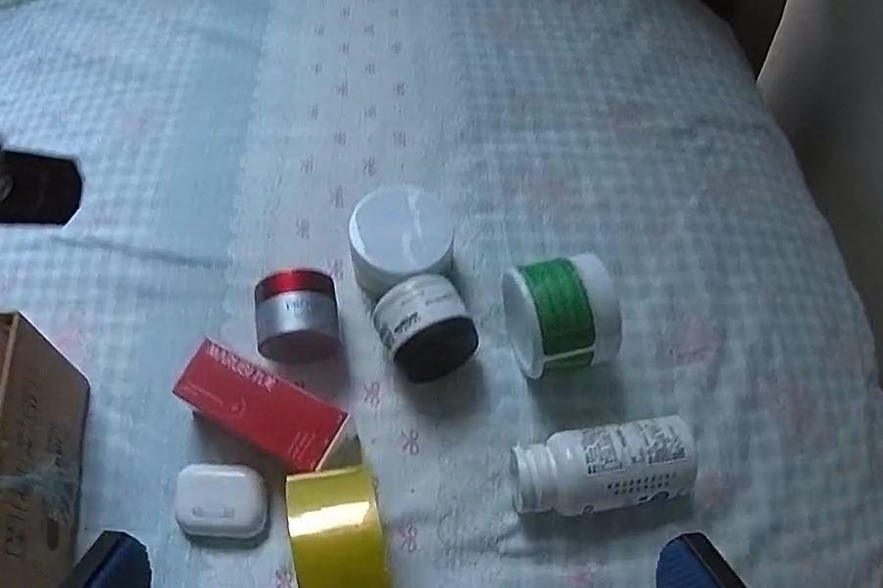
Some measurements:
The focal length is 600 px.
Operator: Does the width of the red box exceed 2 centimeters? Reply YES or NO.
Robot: YES.
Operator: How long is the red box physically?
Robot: 10.7 centimeters.
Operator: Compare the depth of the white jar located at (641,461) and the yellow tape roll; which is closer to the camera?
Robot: The yellow tape roll.
